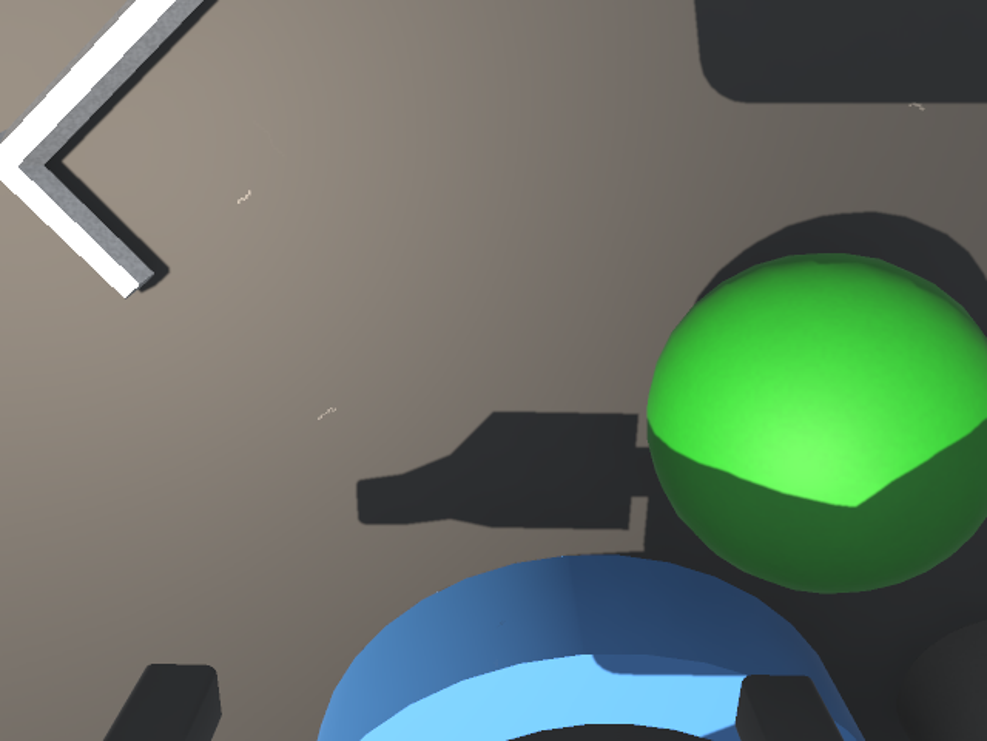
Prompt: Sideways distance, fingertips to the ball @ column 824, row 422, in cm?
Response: Right 3.6 cm

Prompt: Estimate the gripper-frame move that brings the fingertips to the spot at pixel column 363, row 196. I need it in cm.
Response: Left 1.7 cm, up 5.3 cm, forward 3.9 cm

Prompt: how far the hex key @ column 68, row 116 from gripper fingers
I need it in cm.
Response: Around 9.0 cm

